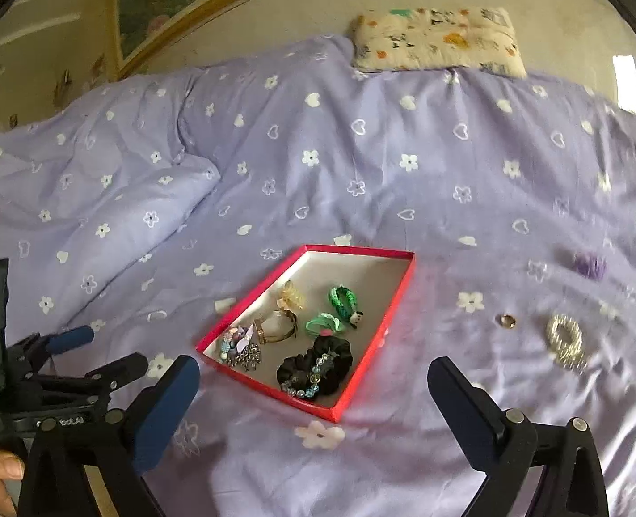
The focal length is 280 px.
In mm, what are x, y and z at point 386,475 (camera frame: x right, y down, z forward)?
(54, 163, 156)

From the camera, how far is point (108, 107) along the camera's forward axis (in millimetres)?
630

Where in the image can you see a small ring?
(506, 320)

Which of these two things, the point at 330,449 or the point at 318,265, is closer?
the point at 330,449

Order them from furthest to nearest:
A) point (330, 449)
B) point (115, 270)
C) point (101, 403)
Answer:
point (115, 270)
point (330, 449)
point (101, 403)

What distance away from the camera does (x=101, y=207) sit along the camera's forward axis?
59.8 centimetres

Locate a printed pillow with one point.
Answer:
[435,42]

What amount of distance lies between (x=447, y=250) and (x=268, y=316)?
0.308 m

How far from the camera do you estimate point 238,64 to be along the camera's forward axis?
2.415 ft

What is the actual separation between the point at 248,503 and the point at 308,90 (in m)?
0.760

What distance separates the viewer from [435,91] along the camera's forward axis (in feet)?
1.711

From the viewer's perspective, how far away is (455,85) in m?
0.503

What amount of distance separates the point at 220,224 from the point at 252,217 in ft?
0.304

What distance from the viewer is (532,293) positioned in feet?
0.998

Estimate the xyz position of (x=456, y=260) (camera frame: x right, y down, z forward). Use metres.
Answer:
(0.223, 0.000, 0.403)

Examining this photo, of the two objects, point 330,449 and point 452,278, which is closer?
point 330,449

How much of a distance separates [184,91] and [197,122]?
187 millimetres

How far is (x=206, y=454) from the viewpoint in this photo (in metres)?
0.187

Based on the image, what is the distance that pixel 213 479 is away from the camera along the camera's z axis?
16.5cm
